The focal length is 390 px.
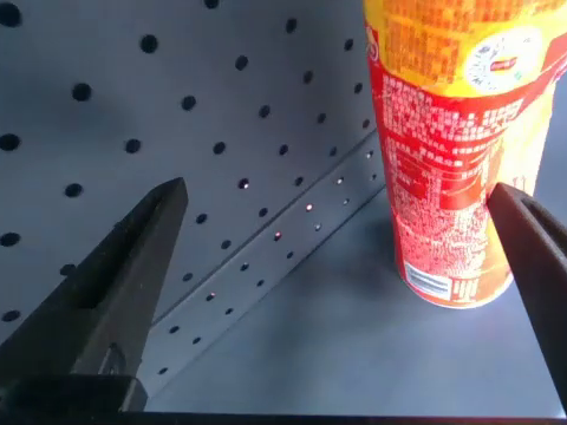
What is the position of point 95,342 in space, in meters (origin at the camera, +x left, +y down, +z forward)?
(0.036, 0.025, 0.075)

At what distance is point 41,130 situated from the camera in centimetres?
11.6

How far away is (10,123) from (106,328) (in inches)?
2.73

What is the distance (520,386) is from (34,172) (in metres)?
0.224

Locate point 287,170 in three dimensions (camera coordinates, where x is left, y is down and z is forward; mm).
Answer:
(-2, -21, 191)

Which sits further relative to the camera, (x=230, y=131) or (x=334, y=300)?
(x=334, y=300)

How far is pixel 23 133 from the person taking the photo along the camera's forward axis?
0.114m

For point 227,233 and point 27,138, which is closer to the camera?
point 27,138

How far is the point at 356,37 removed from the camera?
167mm

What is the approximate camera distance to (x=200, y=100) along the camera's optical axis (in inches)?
5.56

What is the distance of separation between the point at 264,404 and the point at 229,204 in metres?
0.112

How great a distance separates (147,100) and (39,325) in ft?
0.259

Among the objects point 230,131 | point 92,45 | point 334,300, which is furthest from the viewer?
point 334,300

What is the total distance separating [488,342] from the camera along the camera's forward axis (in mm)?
197

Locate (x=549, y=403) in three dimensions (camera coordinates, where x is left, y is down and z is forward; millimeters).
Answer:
(-127, 91, 175)

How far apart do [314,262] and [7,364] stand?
18.8 cm

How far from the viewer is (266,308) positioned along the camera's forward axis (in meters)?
0.237

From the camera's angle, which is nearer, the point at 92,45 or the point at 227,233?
the point at 92,45

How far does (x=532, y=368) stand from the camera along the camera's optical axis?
18.5cm

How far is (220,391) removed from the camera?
21.8 centimetres

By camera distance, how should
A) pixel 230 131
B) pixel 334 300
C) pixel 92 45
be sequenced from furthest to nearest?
pixel 334 300, pixel 230 131, pixel 92 45

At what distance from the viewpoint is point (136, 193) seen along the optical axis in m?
0.147

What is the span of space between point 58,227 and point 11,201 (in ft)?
0.058
